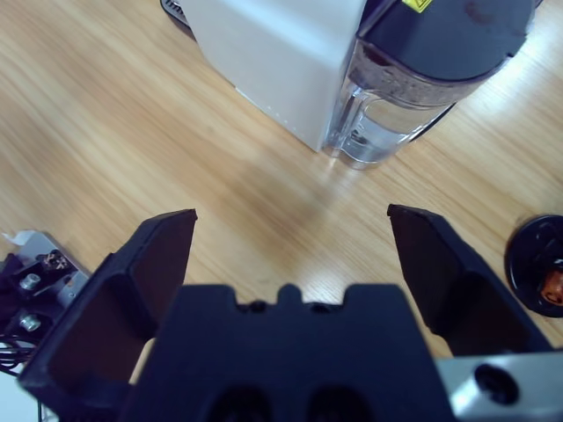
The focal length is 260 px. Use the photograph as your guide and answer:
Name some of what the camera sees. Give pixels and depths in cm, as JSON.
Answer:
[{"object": "black round holder", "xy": [537, 264], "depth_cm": 27.2}]

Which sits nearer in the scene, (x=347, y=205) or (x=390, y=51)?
(x=390, y=51)

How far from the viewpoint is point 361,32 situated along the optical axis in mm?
133

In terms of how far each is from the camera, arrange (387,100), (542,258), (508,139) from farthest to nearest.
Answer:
(508,139) → (542,258) → (387,100)

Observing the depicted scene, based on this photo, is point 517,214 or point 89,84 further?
point 89,84

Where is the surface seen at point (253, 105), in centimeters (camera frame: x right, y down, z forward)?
(-4.1, -13.9, 30.8)

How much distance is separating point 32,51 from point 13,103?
0.074 m

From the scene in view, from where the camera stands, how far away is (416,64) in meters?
0.132

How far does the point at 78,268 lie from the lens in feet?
0.958

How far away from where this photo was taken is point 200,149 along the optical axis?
30.3cm

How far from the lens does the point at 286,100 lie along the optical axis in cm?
24.0

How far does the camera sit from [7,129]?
12.27 inches

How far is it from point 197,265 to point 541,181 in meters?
0.401

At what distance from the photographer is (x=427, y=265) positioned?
0.301 ft

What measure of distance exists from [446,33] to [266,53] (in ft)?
0.399

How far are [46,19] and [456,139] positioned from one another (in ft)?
1.783

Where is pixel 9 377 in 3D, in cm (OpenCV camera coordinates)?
(-32.4, 17.9, 28.3)

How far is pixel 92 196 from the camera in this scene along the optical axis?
0.301m
